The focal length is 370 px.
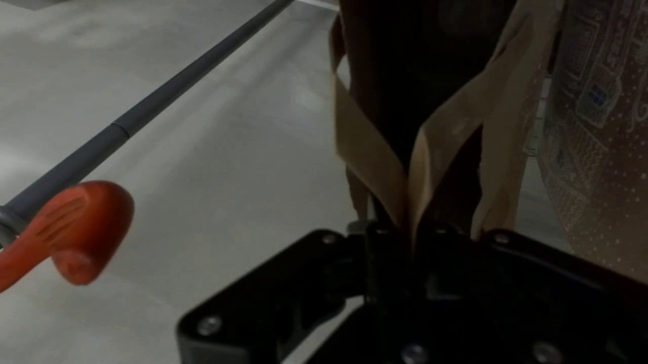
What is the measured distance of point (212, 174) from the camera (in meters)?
0.66

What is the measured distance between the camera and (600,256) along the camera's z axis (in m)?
0.34

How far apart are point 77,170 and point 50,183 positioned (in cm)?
3.7

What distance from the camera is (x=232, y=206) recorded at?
60.8 centimetres

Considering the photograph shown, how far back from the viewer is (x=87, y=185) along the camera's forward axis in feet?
0.50

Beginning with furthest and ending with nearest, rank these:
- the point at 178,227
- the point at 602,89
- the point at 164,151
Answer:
the point at 164,151 > the point at 178,227 > the point at 602,89

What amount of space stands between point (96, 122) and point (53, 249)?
0.74 m

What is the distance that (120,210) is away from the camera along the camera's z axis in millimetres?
141

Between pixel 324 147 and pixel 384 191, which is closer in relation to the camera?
pixel 384 191

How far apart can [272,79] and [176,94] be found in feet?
1.21

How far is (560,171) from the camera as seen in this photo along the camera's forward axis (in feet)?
1.44

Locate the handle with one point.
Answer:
[372, 157]

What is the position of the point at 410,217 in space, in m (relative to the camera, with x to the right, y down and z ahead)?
(0.031, 0.013, 0.138)

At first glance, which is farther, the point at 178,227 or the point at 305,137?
the point at 305,137

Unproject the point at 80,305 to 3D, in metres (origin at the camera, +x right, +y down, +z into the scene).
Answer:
(-0.318, 0.159, 0.479)

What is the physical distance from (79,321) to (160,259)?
11.7 centimetres

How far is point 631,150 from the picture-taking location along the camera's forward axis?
1.028 feet

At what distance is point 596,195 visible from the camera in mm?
362
